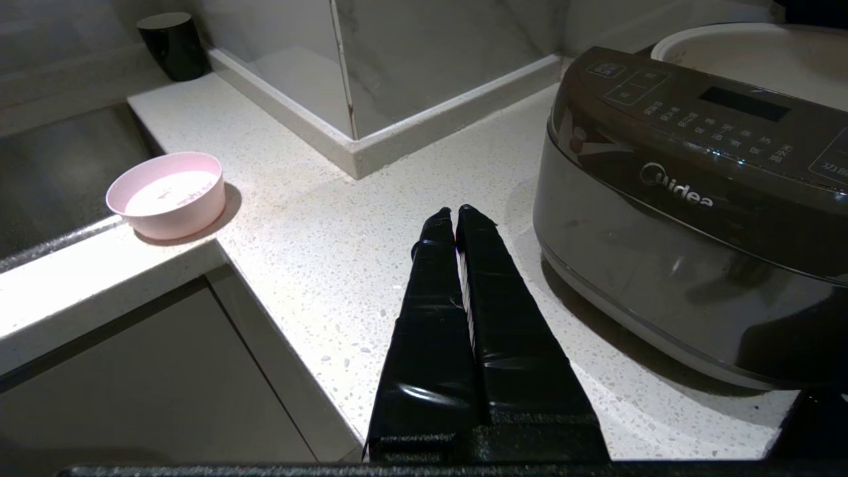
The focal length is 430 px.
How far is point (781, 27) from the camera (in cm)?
38.5
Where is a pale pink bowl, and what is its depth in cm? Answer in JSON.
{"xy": [157, 196], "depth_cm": 48.4}
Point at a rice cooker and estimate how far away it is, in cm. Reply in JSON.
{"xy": [690, 211], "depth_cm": 22.0}
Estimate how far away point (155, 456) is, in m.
0.58
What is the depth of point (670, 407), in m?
0.30
